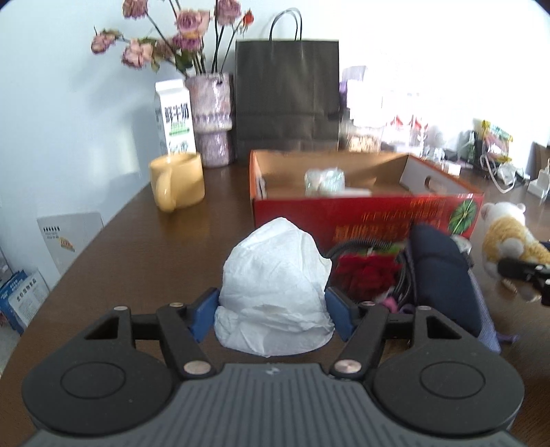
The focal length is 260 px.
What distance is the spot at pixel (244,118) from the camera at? 23.2 inches
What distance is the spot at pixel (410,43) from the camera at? 22.1 inches
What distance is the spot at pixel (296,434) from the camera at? 1.5 inches
